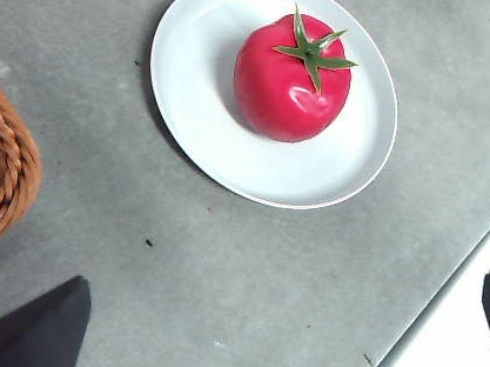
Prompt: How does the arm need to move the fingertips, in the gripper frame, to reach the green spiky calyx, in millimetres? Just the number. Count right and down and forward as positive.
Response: (+11, -16, +237)

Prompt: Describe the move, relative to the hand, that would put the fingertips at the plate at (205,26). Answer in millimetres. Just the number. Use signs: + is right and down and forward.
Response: (-62, -26, +292)

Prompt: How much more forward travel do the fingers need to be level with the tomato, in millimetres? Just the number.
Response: 224

